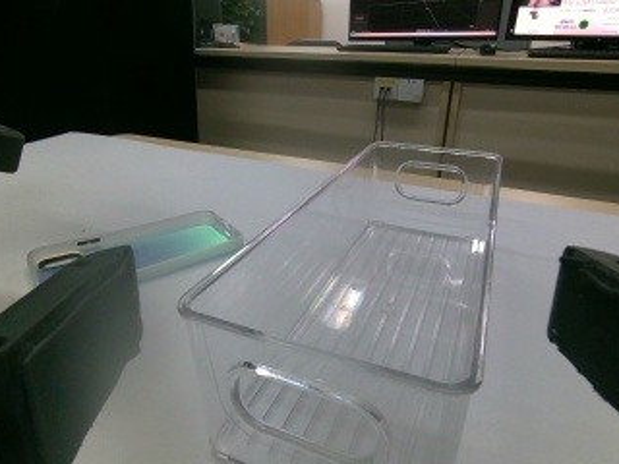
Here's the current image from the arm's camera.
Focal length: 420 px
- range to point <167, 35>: 133 centimeters
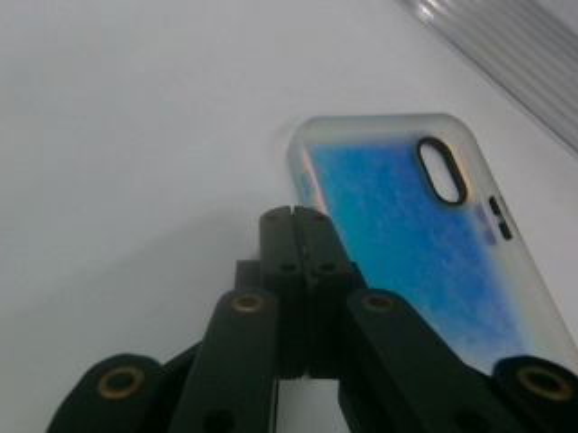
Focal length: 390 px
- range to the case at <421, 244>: 14 centimeters
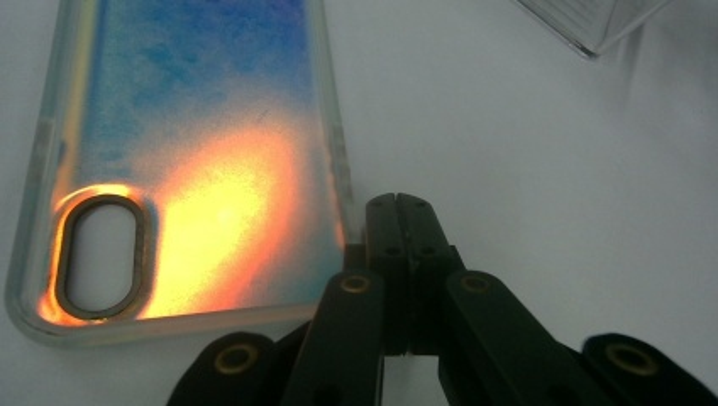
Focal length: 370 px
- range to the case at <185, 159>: 10 centimeters
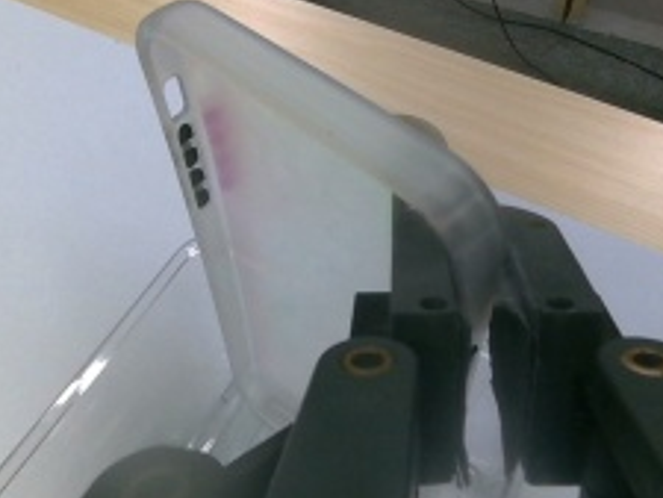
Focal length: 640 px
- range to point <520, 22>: 144 centimeters
